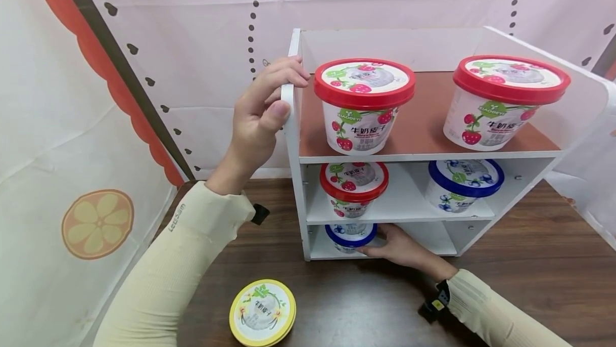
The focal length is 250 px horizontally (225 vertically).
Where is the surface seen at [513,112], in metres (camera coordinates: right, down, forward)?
(0.196, -0.065, 0.223)

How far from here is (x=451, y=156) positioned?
27.4 centimetres

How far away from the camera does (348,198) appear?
1.136ft

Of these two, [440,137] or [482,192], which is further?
[482,192]

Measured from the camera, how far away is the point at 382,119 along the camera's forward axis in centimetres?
23.0

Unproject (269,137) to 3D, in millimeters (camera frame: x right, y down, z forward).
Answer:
(-38, -40, 246)

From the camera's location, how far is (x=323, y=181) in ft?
1.14

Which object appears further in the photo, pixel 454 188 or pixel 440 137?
pixel 454 188

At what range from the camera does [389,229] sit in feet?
1.47

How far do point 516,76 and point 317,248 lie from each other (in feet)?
1.41

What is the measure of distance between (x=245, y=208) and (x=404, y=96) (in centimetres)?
22.5

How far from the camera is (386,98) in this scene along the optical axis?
21.5 centimetres

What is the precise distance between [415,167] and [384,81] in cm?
28.2

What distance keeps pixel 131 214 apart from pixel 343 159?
0.47 m

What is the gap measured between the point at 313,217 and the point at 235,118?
0.666ft

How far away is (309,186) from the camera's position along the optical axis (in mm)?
428

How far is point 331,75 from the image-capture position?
239mm

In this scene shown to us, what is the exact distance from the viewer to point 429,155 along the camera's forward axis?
272mm

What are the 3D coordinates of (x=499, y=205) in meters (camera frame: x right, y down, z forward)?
(0.295, 0.055, 0.364)

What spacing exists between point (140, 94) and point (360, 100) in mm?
491
